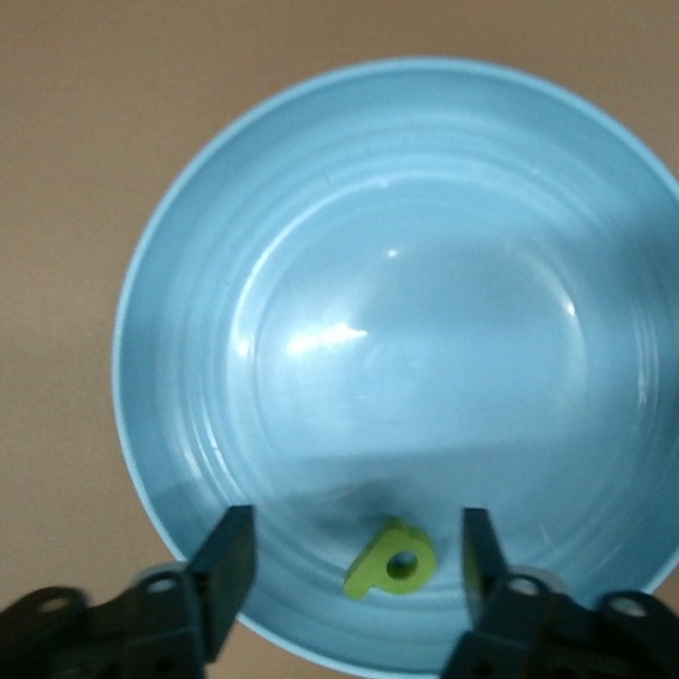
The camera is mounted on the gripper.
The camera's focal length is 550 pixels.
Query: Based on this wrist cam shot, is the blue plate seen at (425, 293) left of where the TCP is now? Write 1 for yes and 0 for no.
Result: 0
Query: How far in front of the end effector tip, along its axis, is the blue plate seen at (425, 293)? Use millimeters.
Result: Along the gripper's pointing direction, the blue plate seen at (425, 293) lies ahead of the fingertips by 36 millimeters.
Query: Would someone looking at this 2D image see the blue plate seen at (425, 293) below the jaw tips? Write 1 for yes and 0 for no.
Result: 0.
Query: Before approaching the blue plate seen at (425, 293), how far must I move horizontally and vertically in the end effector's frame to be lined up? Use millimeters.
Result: In the end effector's frame, pointing the fingers straight at the blue plate seen at (425, 293) calls for a shift of 22 millimeters to the right and 78 millimeters up.
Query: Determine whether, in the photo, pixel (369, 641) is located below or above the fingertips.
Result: In the photo, pixel (369, 641) is below the fingertips.
